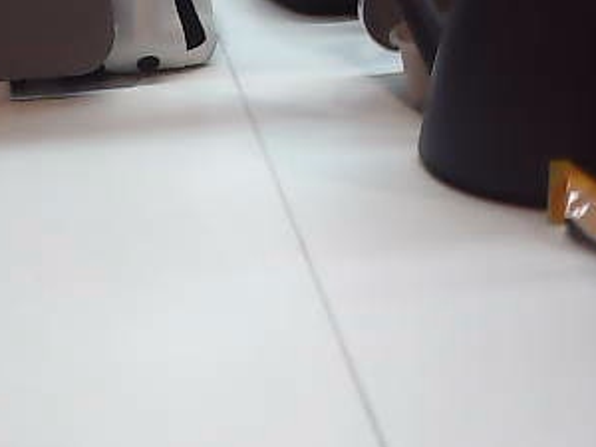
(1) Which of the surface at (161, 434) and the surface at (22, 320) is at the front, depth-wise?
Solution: The surface at (161, 434).
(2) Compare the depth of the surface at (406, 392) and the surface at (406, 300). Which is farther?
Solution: The surface at (406, 300).
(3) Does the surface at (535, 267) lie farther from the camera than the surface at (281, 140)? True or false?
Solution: False.
